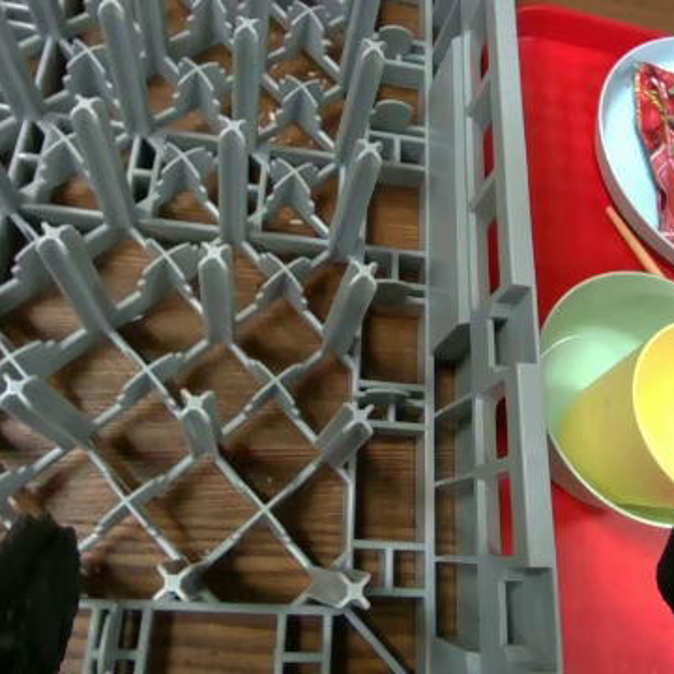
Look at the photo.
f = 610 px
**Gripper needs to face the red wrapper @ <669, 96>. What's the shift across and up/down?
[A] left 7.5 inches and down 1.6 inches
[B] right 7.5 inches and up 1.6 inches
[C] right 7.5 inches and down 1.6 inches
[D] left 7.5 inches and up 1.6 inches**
B

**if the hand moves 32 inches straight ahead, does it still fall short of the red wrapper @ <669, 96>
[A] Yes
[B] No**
B

